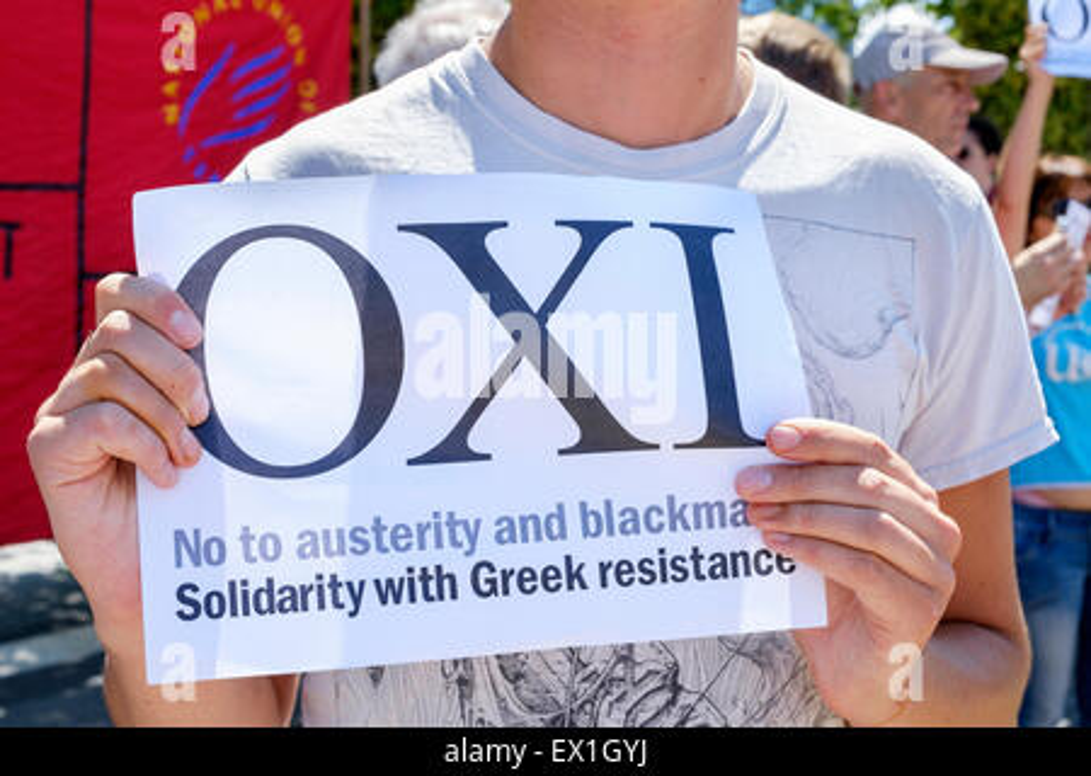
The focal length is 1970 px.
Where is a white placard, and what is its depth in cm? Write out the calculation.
Pixel: (459, 461)
Endpoints: (139, 481), (803, 384)
Size in pixels = √((803 − 139)² + (481 − 384)²) = 671 px
Physical size ≈ 31.3 cm
Depth = focal length × physical size ÷ size in pixels = 1970 × 31.3 ÷ 671 = 91.9 cm
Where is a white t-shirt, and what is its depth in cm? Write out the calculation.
Pixel: (852, 328)
Endpoints: (430, 721), (903, 132)
Size in pixels = √((903 − 430)² + (721 − 132)²) = 755 px
Physical size ≈ 37.6 cm
Depth = focal length × physical size ÷ size in pixels = 1970 × 37.6 ÷ 755 = 98.1 cm
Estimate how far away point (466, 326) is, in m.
0.923
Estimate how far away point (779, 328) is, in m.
0.950
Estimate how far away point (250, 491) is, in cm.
90.2
